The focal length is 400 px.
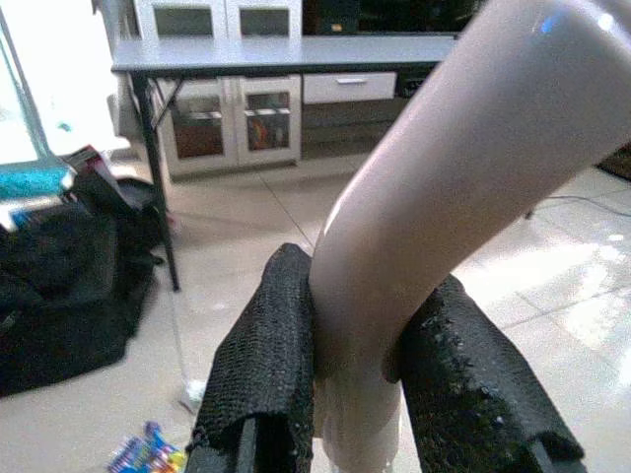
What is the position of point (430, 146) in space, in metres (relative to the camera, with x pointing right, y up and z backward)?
(0.017, 0.013, -0.059)

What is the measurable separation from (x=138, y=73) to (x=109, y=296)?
1.642ft

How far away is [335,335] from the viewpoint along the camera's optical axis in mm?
72

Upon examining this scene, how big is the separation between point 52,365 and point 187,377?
290 mm

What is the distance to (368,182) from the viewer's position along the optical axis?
0.215ft

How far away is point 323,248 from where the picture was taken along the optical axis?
7.1 cm

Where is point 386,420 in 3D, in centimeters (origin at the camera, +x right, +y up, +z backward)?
(1.6, -4.3, -9.2)

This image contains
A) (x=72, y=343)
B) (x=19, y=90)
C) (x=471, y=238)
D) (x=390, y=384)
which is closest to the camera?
(x=471, y=238)

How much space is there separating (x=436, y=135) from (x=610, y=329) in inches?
51.64

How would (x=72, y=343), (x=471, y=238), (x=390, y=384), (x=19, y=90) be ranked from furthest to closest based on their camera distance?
(x=19, y=90)
(x=72, y=343)
(x=390, y=384)
(x=471, y=238)

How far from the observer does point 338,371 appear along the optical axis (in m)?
0.08

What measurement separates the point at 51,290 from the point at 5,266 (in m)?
0.10

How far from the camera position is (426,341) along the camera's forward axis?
66 millimetres

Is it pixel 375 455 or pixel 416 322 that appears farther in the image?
pixel 375 455

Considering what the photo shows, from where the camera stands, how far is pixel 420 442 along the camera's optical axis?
6.5 cm

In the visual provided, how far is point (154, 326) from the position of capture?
1.05 m

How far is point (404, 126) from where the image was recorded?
64mm

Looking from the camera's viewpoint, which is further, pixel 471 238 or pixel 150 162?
pixel 150 162

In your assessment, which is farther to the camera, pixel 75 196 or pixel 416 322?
pixel 75 196

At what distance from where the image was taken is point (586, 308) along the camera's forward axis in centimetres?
114.4

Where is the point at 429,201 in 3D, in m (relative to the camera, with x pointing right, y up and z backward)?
(0.016, 0.005, -0.058)
